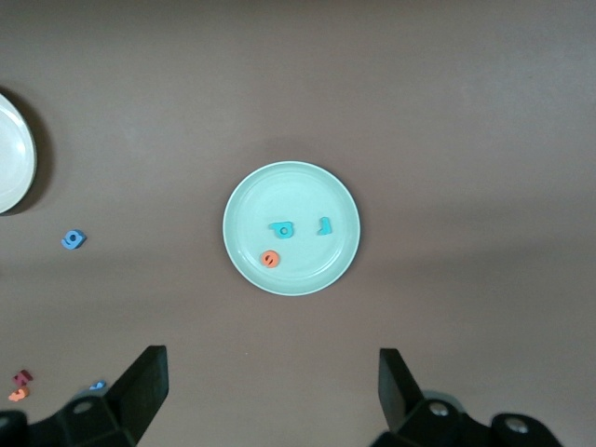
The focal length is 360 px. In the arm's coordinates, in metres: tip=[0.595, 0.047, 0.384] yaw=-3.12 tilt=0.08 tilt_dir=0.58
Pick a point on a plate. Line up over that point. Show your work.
Plate: pixel (291, 216)
Going straight down, the gripper lands at: (307, 225)
Error right in the picture ≈ -0.024 m
Error up in the picture ≈ 0.014 m
Picture right, in the arm's axes = (cos(yaw), sin(yaw)) = (cos(-3.12), sin(-3.12)) = (-1.000, -0.022)
Picture up, in the arm's axes = (-sin(yaw), cos(yaw)) = (0.022, -1.000)
Move = error right × picture right + error up × picture up = -0.024 × (-1.000, -0.022) + 0.014 × (0.022, -1.000) = (0.024, -0.013) m
Target = tip + move = (0.595, 0.047) + (0.024, -0.013) = (0.619, 0.034) m
Length of the move = √(0.024² + (-0.013)²) = 0.027 m
Lined up before the move (within 0.02 m)? 0.027 ≥ 0.02, so no
